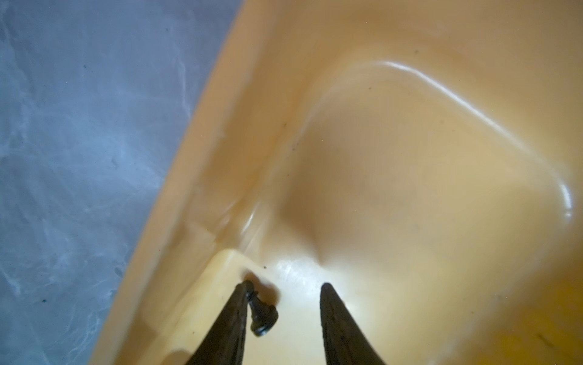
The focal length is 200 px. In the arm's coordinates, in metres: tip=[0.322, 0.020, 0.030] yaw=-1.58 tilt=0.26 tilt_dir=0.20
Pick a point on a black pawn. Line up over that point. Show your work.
Black pawn: pixel (261, 312)
Spot straight below the gripper: (284, 270)
Error right in the image ≈ -0.013 m
Error up in the image ≈ -0.020 m
Image right, in the arm's axes = (cos(yaw), sin(yaw)) = (cos(-1.58), sin(-1.58)) = (-0.009, -1.000)
Image up, in the arm's axes = (-sin(yaw), cos(yaw)) = (1.000, -0.009)
Move = error right * image right + error up * image up = -0.013 * (-0.009, -1.000) + (-0.020) * (1.000, -0.009) = (-0.020, 0.013) m
Target = tip + move = (0.322, 0.020) + (-0.020, 0.013) = (0.302, 0.033) m
Length of the move = sqrt((-0.020)^2 + 0.013^2) = 0.024 m
Lined up to begin with (within 0.02 m)? 0.024 >= 0.02, so no
